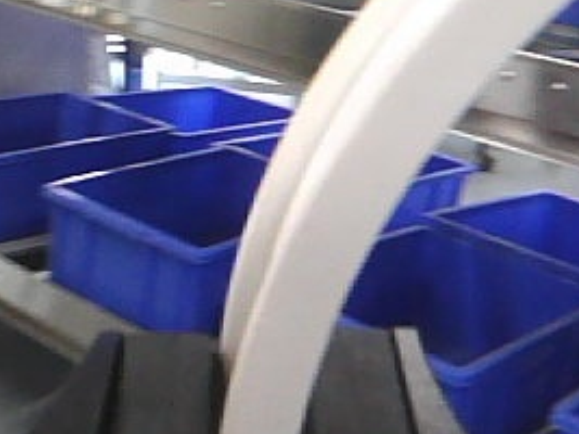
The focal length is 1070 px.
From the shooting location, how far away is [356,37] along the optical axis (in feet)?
0.339

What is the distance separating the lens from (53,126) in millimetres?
2362

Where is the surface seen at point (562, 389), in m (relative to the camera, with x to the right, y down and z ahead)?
(0.383, 0.239, 1.616)

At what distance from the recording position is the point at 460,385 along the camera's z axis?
1.320m

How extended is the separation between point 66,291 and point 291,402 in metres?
1.681

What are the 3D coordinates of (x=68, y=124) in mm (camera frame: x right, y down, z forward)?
(-483, -201, 2364)

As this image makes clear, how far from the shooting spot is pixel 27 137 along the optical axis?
2316 millimetres

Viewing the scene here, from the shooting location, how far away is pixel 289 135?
0.360ft

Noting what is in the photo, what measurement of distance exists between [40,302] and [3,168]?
312mm

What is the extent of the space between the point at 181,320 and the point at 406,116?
1559 mm

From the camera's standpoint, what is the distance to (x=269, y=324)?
9.2cm

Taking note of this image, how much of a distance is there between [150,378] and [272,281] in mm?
18

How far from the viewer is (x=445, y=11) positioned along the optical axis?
0.285 ft

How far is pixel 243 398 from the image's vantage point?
9.3cm

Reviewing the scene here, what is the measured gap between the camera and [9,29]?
7.963 ft

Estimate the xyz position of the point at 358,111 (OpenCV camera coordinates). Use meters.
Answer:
(0.006, -0.009, 0.088)
